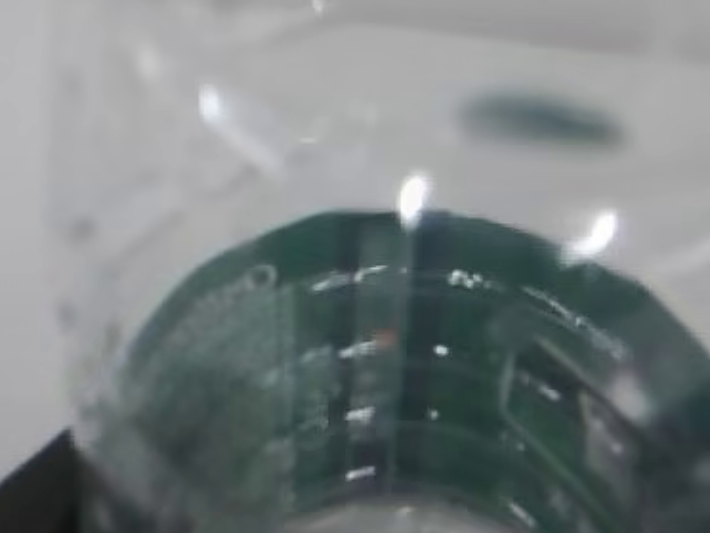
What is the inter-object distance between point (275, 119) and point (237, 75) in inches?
1.25

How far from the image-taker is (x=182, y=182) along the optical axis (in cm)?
26.6

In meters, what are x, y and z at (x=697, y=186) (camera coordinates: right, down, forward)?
(0.101, -0.023, 0.269)

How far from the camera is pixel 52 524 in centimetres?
8.5

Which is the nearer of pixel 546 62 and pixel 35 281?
pixel 35 281

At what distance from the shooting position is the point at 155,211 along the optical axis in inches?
10.01

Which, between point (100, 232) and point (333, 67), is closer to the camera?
point (100, 232)

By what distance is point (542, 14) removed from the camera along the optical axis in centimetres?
35.2

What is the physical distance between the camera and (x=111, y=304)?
222 millimetres

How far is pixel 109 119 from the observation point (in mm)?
289

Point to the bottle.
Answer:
[443, 409]

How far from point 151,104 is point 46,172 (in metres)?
0.049

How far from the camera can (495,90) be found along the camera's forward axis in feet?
1.026

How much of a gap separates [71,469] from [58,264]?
146 millimetres

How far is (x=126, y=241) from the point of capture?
0.242m

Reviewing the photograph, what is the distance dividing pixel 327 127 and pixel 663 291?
116 millimetres

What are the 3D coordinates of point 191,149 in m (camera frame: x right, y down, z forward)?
(-0.048, -0.035, 0.279)

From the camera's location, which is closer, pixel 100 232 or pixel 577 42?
pixel 100 232
